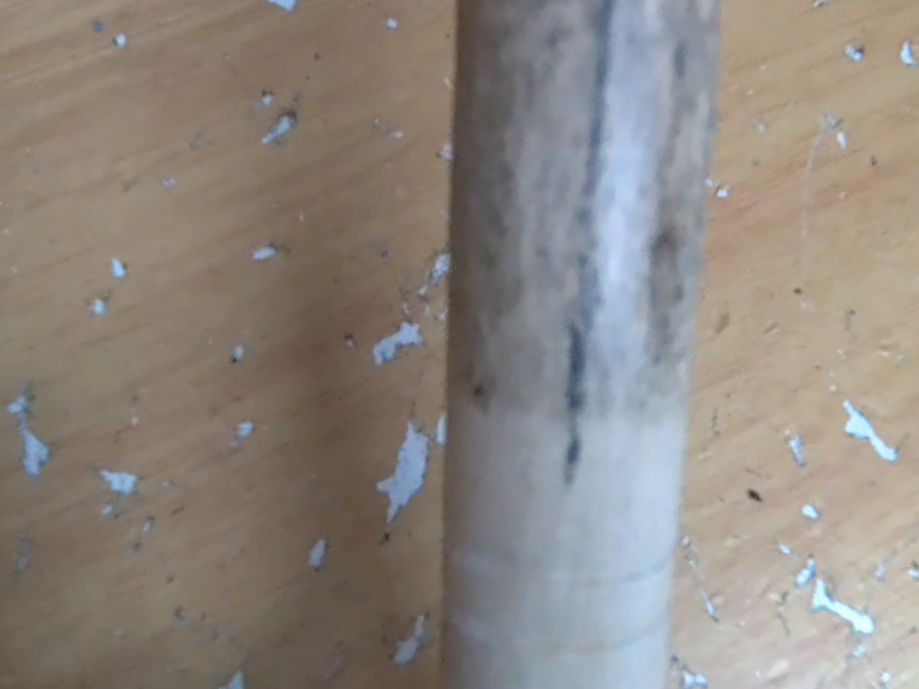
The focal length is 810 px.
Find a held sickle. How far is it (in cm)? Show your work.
Location: (573, 310)
Edge pixels: (448, 350), (691, 361)
Size in the image = √((691 − 448)² + (361 − 350)²) = 243 px
Physical size ≈ 2.1 cm
Depth = focal length × physical size ÷ size in the image = 810 × 2.1 ÷ 243 = 7.0 cm
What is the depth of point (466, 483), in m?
0.07
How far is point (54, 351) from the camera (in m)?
0.12
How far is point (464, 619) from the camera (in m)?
0.08
